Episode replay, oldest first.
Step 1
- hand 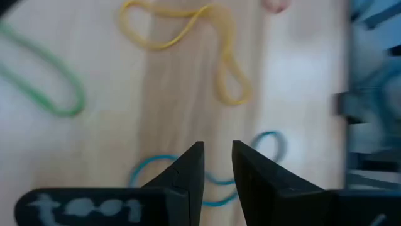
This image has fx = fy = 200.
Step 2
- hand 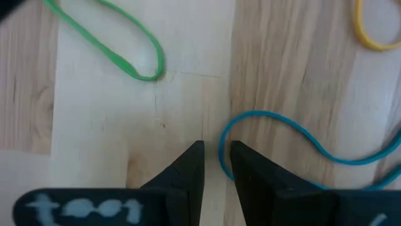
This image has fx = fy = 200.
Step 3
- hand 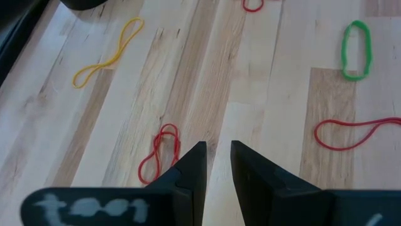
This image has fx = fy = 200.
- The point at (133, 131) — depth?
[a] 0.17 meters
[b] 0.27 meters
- [b] 0.27 meters
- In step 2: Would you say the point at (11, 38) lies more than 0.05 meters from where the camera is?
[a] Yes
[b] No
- [a] Yes
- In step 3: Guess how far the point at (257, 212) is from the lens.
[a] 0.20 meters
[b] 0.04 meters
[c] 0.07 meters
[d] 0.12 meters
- [c] 0.07 meters
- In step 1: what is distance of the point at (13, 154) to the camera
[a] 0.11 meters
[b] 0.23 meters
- [a] 0.11 meters
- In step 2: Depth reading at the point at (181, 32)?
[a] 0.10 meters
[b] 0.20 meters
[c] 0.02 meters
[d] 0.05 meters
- [a] 0.10 meters
